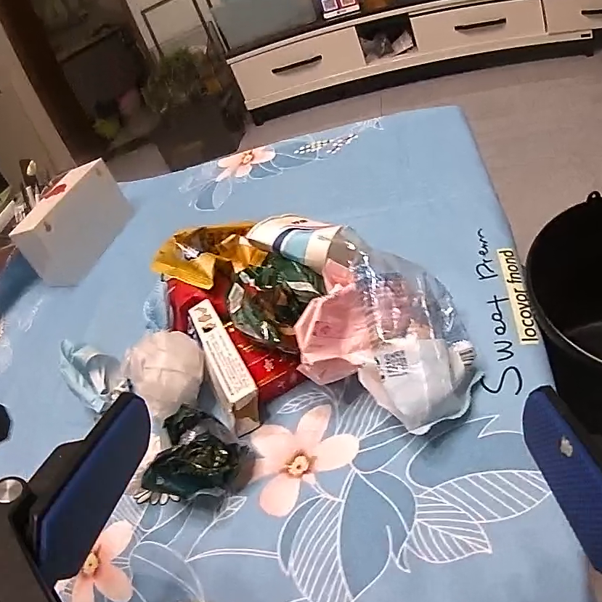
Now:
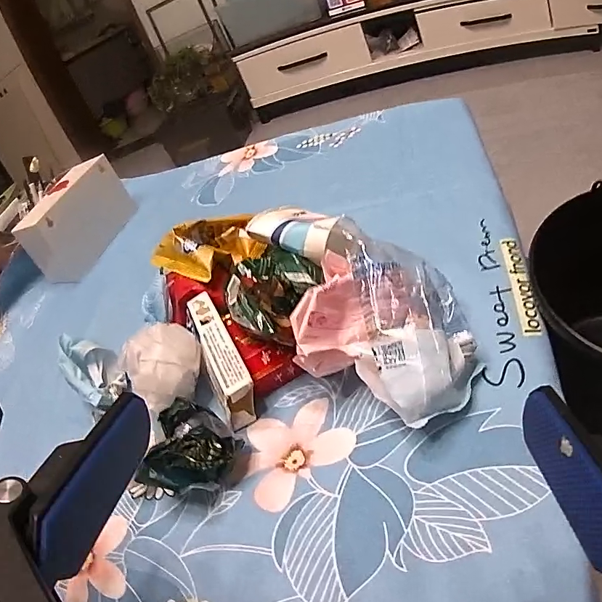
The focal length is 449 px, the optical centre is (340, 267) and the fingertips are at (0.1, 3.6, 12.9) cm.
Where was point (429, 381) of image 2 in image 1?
[430, 389]
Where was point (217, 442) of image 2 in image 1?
[223, 449]
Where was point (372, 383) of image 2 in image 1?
[375, 391]
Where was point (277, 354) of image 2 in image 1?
[280, 362]
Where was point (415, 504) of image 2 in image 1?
[417, 508]
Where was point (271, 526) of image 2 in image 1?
[276, 530]
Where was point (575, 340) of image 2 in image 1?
[570, 349]
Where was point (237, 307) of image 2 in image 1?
[240, 315]
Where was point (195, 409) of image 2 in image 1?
[200, 417]
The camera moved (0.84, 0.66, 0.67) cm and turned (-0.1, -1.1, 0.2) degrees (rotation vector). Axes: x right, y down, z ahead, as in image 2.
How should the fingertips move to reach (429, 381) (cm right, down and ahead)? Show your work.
Match in image 1: (430, 389)
Lens distortion: too large to triangulate
Estimated depth: about 25.8 cm
Right of the camera: about 5.3 cm
Down from the camera: about 6.8 cm
From the fingertips = (right, down, depth) - fingertips = (5.3, 6.8, 25.8) - (0.1, 3.6, 12.9) = (5.2, 3.2, 12.9) cm
If I closed now, would that point be between the fingertips? no
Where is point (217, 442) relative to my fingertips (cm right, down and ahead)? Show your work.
Match in image 1: (223, 449)
Lens distortion: noticeable, but triangulation still works here
Without the rotation = (223, 449) rotated by (0.1, 1.1, -0.2) degrees = (233, 448)
Parallax in x = 233 - 217 = 16 px
Pixels from centre = 233 - 340 = -107 px
Depth = (focal length * move right - pixels from centre * move ahead) / parallax = (449 * 0.84 - (-107) * 0.67) / 16 = (377.16 - (-71.69)) / 16 = 448.85 / 16 = 28.1 cm
Right of the camera: about -8.4 cm
Down from the camera: about 12.0 cm
From the fingertips = (right, down, depth) - fingertips = (-8.4, 12.0, 28.1) - (0.1, 3.6, 12.9) = (-8.5, 8.4, 15.2) cm
If I closed now, would that point be between the fingertips? no
